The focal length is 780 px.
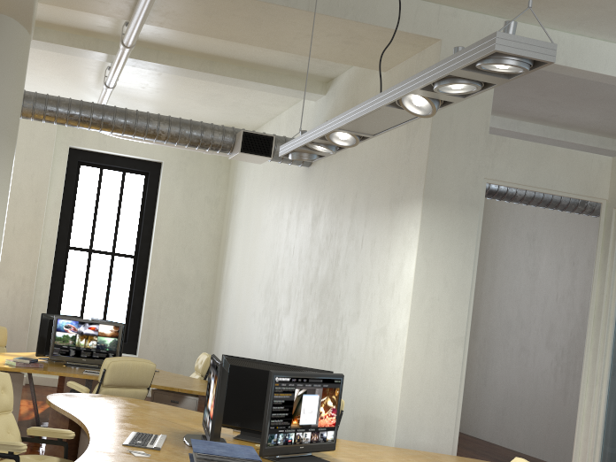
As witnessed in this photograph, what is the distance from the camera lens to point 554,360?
40.6 ft

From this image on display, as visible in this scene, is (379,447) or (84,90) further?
(84,90)

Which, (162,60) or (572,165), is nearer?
(572,165)

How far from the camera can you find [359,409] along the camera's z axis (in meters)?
7.38

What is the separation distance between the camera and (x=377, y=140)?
314 inches

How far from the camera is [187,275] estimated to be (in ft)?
43.1

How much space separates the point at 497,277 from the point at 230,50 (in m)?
7.28

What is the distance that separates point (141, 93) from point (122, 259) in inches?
417

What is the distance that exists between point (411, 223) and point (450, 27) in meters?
1.70

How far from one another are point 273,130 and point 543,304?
506 centimetres

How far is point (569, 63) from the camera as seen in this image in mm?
7495

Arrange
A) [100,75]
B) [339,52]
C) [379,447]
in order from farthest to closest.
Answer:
[100,75]
[339,52]
[379,447]

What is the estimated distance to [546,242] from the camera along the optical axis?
1305cm

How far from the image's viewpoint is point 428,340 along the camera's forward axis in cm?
685

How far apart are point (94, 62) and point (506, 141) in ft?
16.7

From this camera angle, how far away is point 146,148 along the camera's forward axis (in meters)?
13.0

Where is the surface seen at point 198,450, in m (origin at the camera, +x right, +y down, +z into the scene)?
(-0.49, 0.99, 3.47)

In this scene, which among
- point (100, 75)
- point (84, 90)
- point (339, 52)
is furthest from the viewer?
point (84, 90)

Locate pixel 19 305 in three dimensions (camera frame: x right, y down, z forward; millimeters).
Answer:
(-4561, 1175, 11890)

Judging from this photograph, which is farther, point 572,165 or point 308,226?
point 308,226

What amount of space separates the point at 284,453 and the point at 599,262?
402cm

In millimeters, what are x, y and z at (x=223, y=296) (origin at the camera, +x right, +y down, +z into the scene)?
(-1370, 1067, 12647)

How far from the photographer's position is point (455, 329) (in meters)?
6.95
